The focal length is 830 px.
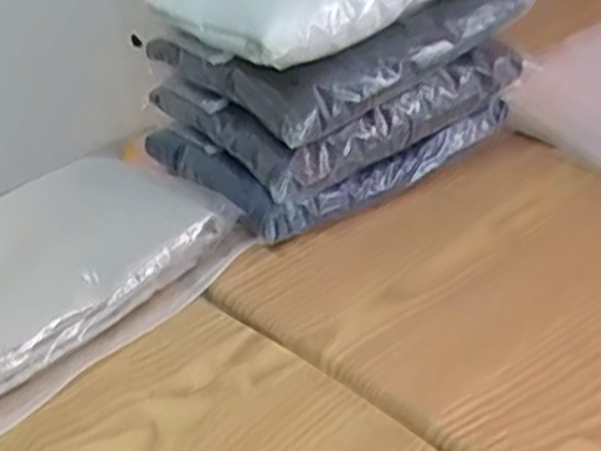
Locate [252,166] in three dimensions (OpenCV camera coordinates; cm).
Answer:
(-4.3, -5.1, 73.1)

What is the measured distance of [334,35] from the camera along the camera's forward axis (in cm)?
67.5

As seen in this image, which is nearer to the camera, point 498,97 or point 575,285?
point 575,285

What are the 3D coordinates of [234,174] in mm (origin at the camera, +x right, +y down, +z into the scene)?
(-61, -47, 757)

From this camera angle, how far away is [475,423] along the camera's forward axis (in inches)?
21.81

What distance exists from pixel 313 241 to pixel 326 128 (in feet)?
0.350

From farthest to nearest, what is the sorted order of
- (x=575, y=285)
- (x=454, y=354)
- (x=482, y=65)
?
1. (x=482, y=65)
2. (x=575, y=285)
3. (x=454, y=354)

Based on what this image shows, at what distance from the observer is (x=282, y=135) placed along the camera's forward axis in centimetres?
68.3

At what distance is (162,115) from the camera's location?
84.4cm

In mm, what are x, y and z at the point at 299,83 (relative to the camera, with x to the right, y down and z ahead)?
(-2, -116, 684)

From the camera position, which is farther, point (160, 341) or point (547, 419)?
point (160, 341)

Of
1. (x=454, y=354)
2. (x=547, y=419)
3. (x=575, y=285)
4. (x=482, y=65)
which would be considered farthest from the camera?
(x=482, y=65)

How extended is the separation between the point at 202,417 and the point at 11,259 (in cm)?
19.3

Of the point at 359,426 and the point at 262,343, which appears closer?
the point at 359,426

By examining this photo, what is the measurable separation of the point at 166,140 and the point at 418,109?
245 millimetres

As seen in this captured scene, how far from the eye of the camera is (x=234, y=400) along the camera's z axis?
1.915 ft

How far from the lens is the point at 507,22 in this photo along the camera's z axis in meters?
0.800

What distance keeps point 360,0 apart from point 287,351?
288mm

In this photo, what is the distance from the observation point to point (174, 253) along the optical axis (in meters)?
0.688

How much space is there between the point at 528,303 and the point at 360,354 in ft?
0.482

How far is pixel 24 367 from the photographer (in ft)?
1.946

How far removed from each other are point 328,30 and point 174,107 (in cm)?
21.3

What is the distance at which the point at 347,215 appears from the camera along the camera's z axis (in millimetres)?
760
